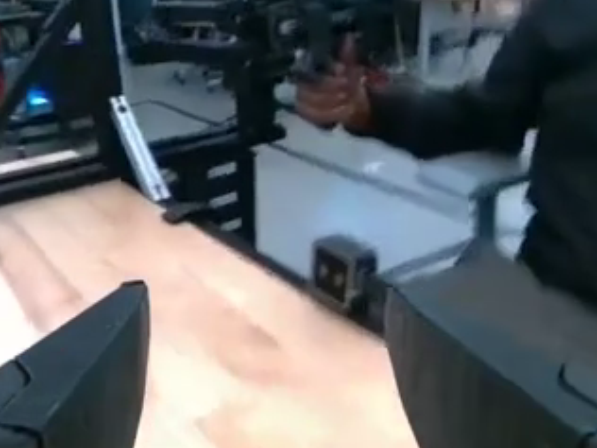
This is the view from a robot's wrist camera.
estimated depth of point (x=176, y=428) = 36.6 cm
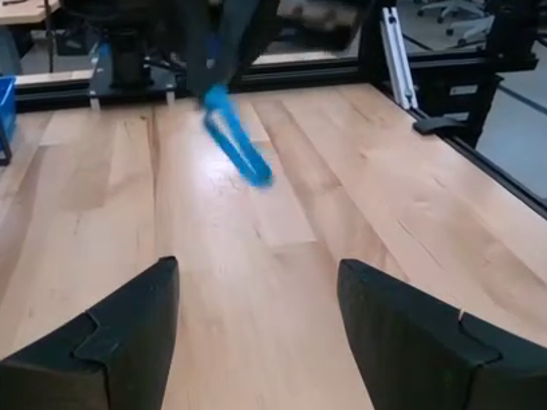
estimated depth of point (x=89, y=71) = 69.0 cm
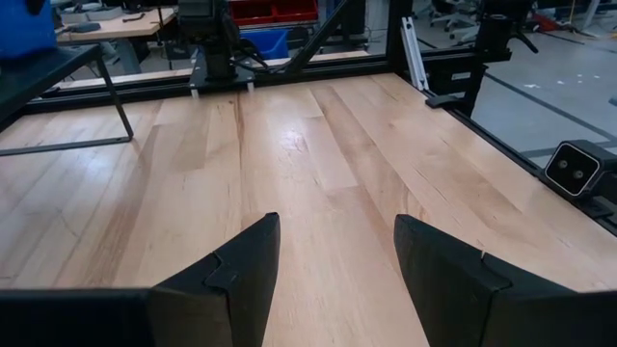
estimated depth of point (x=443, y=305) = 7.5 cm
